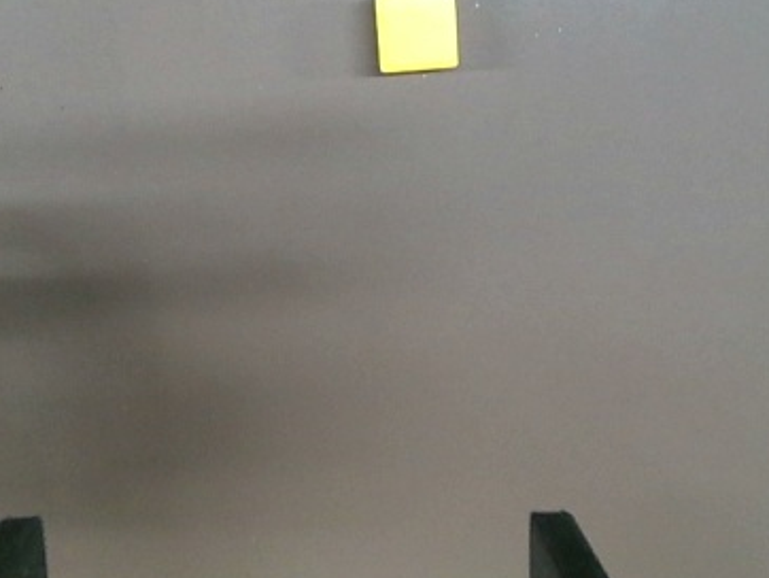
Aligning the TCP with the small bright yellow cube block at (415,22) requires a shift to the right.
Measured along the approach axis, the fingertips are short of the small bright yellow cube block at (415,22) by 38 cm.
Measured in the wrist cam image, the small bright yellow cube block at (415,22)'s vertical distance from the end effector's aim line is 15 cm up.
